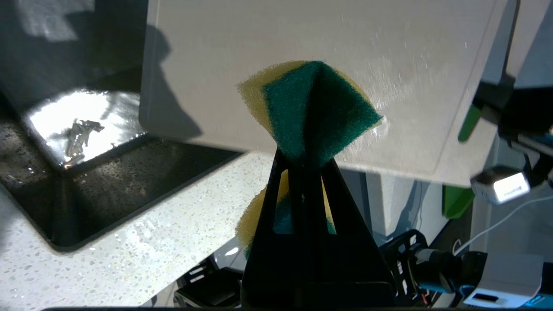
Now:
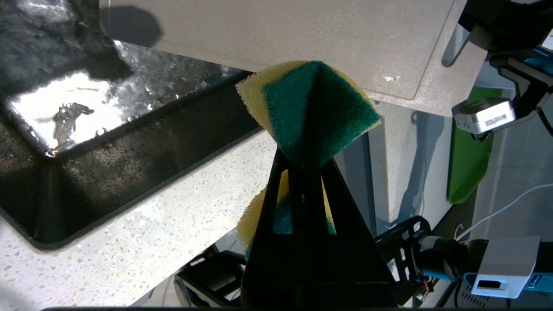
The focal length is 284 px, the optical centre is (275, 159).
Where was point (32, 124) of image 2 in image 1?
[47, 139]
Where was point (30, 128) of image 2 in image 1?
[45, 143]
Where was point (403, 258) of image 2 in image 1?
[400, 271]
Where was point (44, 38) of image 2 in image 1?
[64, 62]
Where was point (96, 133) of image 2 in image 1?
[107, 148]
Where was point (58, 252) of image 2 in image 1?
[73, 254]
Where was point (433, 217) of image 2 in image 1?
[430, 232]
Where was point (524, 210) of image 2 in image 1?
[520, 225]
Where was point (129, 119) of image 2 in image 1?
[137, 135]
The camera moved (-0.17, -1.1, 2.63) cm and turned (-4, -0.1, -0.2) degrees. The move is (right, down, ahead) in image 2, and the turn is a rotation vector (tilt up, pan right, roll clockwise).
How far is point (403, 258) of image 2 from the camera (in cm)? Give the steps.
In image 1: (400, 271)
Lens distortion: small
With the camera's turn undone = (400, 271) rotated by (4, 0.1, 0.2) degrees = (397, 249)
Shift in y = 249 - 258 = -9 px, too small to triangulate
Estimated depth: about 61.4 cm
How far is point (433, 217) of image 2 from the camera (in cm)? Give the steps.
In image 1: (430, 232)
Lens distortion: small
With the camera's turn undone = (430, 232) rotated by (4, 0.1, 0.2) degrees = (428, 212)
Shift in x = 428 - 433 = -5 px, too small to triangulate
Estimated depth: about 80.9 cm
